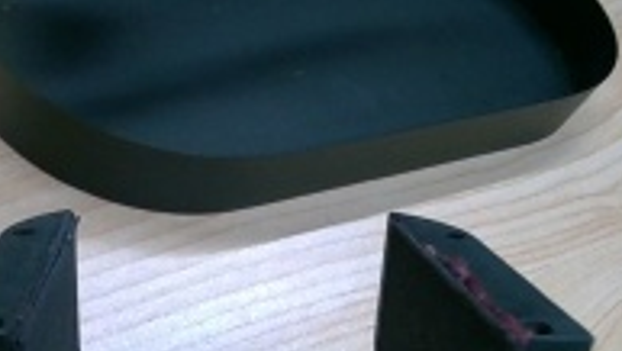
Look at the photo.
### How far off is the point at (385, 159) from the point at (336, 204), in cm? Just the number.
2.4

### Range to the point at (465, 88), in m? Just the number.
0.338

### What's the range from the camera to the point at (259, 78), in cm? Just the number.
28.9

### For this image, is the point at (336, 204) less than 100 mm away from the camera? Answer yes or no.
no

